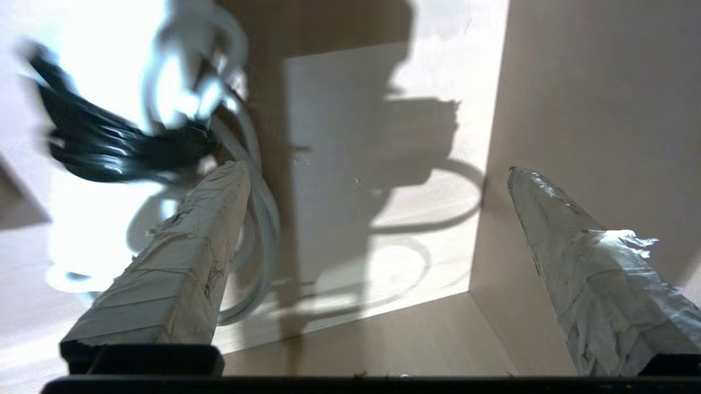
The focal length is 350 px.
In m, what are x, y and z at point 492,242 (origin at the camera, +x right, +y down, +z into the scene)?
(0.106, 0.034, 0.261)

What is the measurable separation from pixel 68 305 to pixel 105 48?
163 mm

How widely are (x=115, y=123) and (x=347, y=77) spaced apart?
4.51 inches

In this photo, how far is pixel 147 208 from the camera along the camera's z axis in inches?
7.78

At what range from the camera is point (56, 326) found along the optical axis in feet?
0.73

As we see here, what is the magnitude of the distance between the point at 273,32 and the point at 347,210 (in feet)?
0.38

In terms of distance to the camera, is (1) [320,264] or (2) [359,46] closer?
(2) [359,46]

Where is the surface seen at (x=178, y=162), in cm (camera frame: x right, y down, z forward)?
(-8.2, -1.7, 17.1)

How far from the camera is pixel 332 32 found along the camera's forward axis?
0.17m

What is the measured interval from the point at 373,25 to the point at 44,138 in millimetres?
167

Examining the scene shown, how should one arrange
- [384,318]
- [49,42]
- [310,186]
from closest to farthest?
1. [49,42]
2. [310,186]
3. [384,318]

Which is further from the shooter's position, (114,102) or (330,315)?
(330,315)

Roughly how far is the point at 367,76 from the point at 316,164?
58 mm

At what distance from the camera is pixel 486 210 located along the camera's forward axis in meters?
0.26

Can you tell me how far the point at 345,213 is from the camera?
0.768ft

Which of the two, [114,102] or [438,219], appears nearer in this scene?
[114,102]

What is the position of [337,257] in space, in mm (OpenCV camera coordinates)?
(-9, 43, 252)

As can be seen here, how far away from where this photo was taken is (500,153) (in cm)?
23.0

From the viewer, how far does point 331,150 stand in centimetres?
20.8

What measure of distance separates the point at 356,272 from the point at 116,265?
0.15 metres

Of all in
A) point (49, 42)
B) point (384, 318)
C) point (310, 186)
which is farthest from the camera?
point (384, 318)

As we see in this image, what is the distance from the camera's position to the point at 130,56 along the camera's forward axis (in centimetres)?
15.6

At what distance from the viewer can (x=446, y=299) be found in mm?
305
